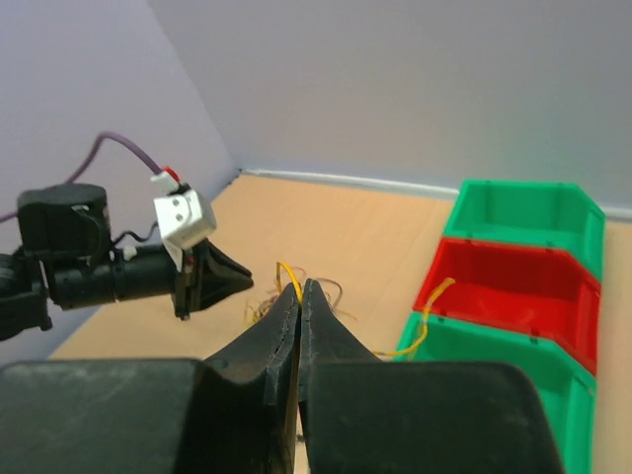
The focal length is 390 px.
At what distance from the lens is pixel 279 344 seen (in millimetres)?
87

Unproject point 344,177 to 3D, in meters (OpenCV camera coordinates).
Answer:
(0.054, -0.130, 0.813)

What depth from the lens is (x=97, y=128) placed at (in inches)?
28.95

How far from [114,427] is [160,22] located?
954mm

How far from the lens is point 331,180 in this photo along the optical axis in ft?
2.700

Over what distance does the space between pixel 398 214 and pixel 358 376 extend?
2.153ft

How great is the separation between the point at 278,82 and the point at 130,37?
30.3 cm

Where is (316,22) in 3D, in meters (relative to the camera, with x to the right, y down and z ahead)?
(-0.002, -0.343, 0.612)

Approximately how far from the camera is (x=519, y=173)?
594 millimetres

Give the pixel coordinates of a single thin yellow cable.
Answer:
(287,270)

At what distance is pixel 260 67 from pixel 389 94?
277mm

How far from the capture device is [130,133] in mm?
786

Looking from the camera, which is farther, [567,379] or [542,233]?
[542,233]

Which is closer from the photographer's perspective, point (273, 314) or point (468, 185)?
point (273, 314)

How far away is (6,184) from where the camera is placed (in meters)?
0.644

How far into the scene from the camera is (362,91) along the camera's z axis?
25.80 inches

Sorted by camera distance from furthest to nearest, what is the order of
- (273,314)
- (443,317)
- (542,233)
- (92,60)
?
(92,60), (542,233), (443,317), (273,314)

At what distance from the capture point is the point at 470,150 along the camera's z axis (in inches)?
24.25
